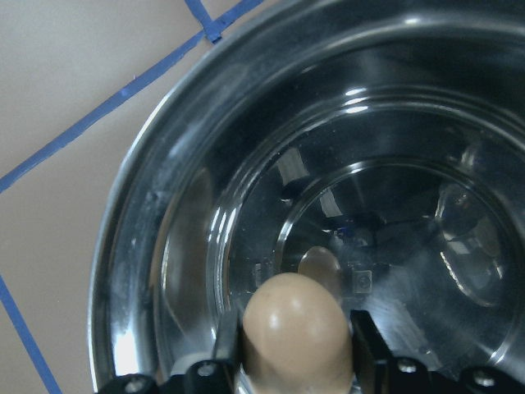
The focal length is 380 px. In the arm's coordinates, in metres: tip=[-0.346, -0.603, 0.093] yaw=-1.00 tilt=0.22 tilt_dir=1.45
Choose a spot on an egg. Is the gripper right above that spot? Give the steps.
Egg: pixel (296, 330)
Spot straight below the gripper: (294, 334)
Error right in the image ≈ 0.004 m
Error up in the image ≈ 0.010 m
Image right, in the arm's axes = (cos(yaw), sin(yaw)) = (cos(-1.00), sin(-1.00)) = (0.540, -0.841)
Image up, in the arm's axes = (-sin(yaw), cos(yaw)) = (0.841, 0.540)
Move = error right * image right + error up * image up = 0.004 * (0.540, -0.841) + 0.010 * (0.841, 0.540) = (0.011, 0.002) m
Goal = tip + move = (-0.346, -0.603) + (0.011, 0.002) = (-0.335, -0.601) m
Length of the move = sqrt(0.011^2 + 0.002^2) = 0.011 m
Lined up (within 0.02 m)? 0.011 < 0.02, so yes
